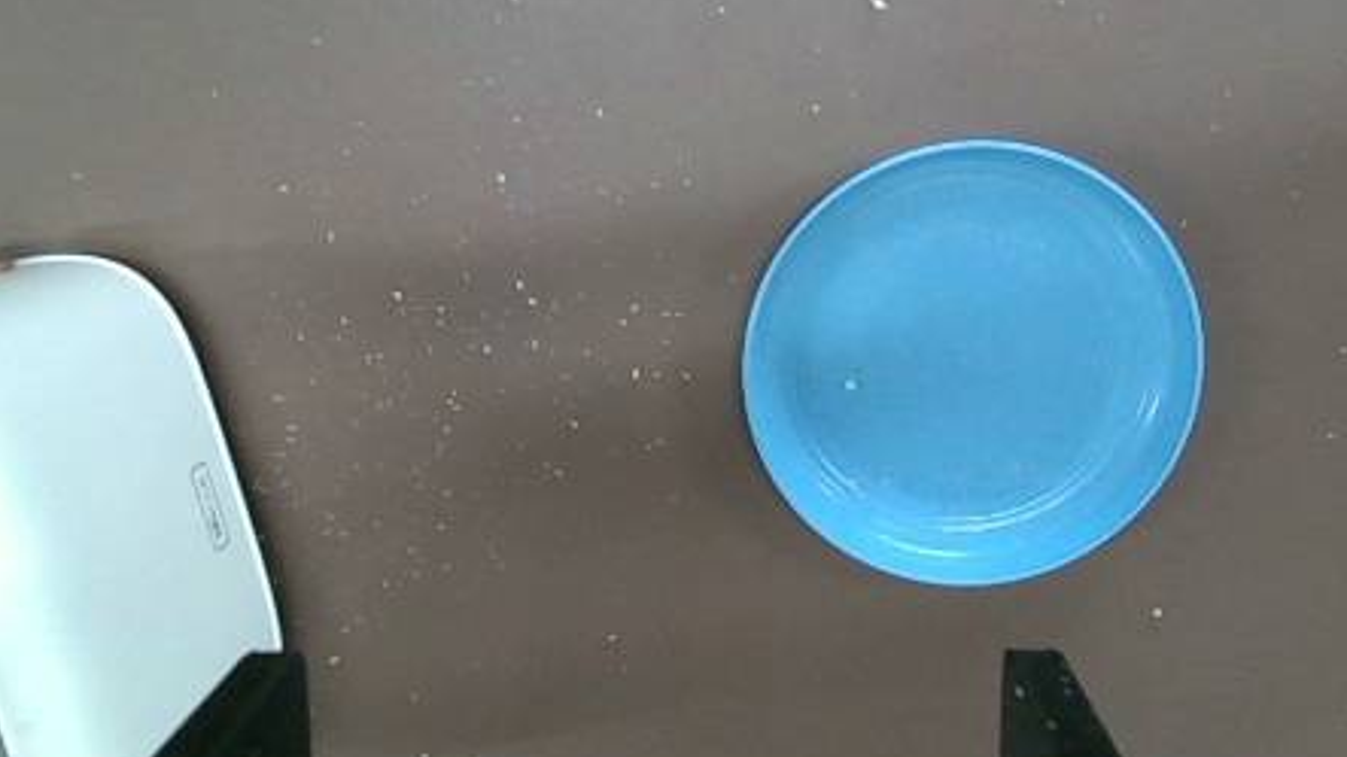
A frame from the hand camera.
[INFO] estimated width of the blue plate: 19.8 cm
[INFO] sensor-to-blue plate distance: 52.0 cm
